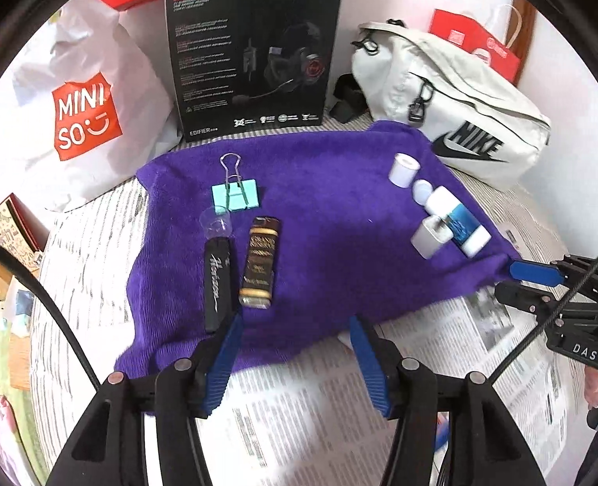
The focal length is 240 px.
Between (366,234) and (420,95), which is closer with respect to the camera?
(366,234)

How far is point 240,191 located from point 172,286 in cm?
10.7

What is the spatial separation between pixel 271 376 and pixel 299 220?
0.14 m

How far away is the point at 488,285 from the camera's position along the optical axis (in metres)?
0.20

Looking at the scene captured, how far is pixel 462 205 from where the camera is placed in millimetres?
206

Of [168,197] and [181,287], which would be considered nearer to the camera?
[181,287]

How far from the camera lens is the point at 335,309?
17.3 centimetres

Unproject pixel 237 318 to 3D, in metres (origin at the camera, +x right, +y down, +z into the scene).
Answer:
(-0.030, 0.036, 0.109)

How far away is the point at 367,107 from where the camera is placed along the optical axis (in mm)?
381

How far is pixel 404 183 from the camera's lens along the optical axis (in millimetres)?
259

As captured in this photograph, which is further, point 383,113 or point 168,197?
point 383,113

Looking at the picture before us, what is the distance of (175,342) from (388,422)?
0.508ft

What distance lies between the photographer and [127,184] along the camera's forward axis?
0.25 meters

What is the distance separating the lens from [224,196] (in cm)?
21.4

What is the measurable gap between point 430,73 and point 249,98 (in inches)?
9.86

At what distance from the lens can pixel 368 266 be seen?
0.20 m

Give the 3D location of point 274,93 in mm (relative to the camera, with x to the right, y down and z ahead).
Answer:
(-32, -205, 281)

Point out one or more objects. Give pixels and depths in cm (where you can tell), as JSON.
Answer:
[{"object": "white Nike bag", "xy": [456, 114], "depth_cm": 24.3}, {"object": "clear cup", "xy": [216, 226]}, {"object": "purple towel", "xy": [332, 203], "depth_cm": 23.6}, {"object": "black stick", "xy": [218, 280], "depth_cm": 16.6}, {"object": "Miniso bag", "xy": [73, 110]}, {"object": "black headset box", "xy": [253, 59], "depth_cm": 23.0}]
